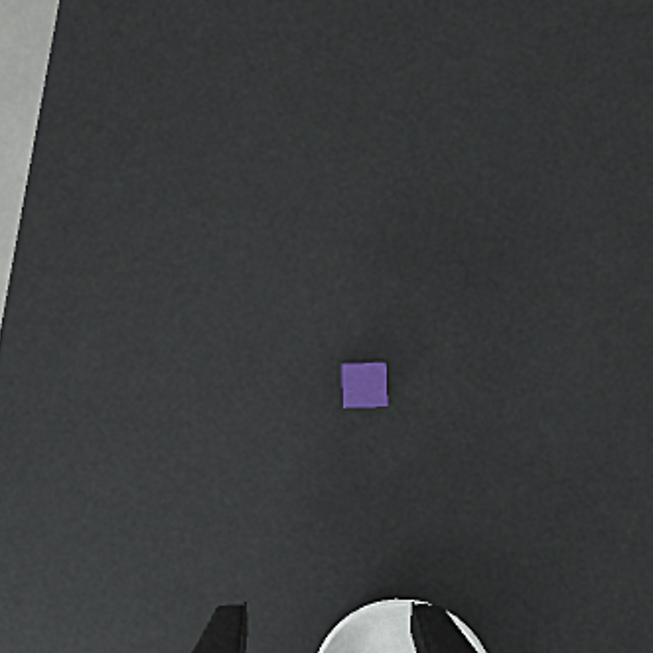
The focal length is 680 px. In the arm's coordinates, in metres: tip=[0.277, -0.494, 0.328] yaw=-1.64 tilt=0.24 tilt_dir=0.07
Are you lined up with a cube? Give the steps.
Cube: pixel (363, 383)
Going straight down, the gripper lands at: (315, 440)
Gap right in the picture ≈ 0.029 m
Gap up in the picture ≈ 0.040 m
Picture right, in the arm's axes = (cos(yaw), sin(yaw)) = (cos(-1.64), sin(-1.64)) = (-0.069, -0.998)
Picture up, in the arm's axes = (-sin(yaw), cos(yaw)) = (0.998, -0.069)
Move = gap right · picture right + gap up · picture up = 0.029 · (-0.069, -0.998) + 0.040 · (0.998, -0.069) = (0.038, -0.032) m
Target = tip + move = (0.277, -0.494) + (0.038, -0.032) = (0.315, -0.526) m
Distance to move = √(0.038² + (-0.032)²) = 0.050 m
Lined up (within 0.02 m)? 0.050 ≥ 0.02, so no
